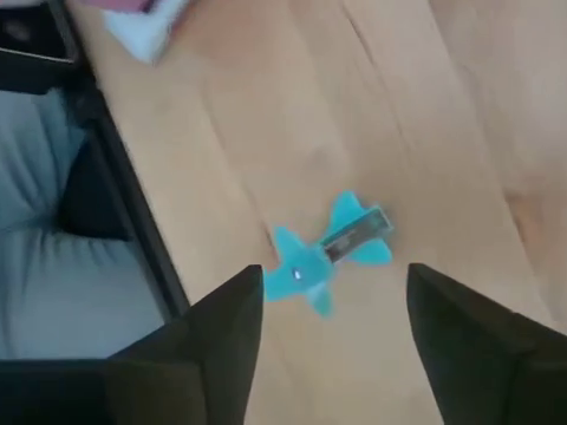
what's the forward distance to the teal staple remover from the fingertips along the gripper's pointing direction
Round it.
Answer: I'd say 0.05 metres.
